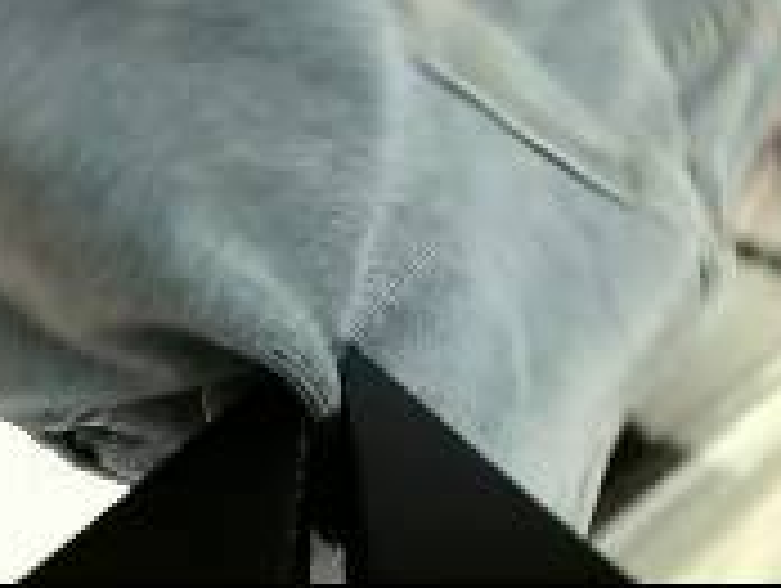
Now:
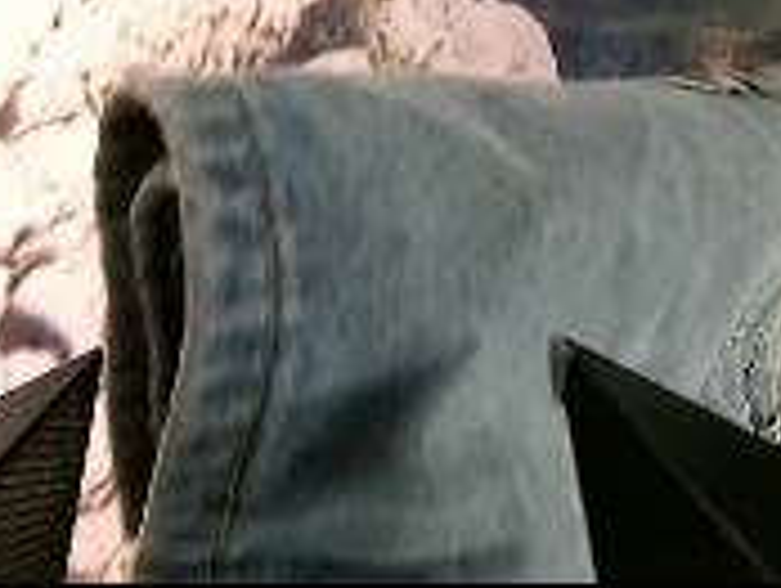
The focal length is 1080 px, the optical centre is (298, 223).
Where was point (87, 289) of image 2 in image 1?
out of view
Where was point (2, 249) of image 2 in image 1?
out of view
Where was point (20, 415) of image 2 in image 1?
on the gripper
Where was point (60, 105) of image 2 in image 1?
out of view
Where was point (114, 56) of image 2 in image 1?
out of view
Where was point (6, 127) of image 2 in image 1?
out of view
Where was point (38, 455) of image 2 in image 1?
on the gripper
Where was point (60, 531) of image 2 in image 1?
on the gripper
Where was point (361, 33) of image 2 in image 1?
out of view
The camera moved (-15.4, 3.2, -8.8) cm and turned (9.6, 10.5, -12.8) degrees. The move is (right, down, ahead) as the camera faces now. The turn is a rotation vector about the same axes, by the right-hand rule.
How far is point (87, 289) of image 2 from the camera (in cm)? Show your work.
Same point in image 1: out of view, so can't triangulate
Estimated depth ≈ 21.9 cm
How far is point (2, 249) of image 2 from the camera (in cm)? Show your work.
Same point in image 1: out of view, so can't triangulate
Estimated depth ≈ 20.3 cm
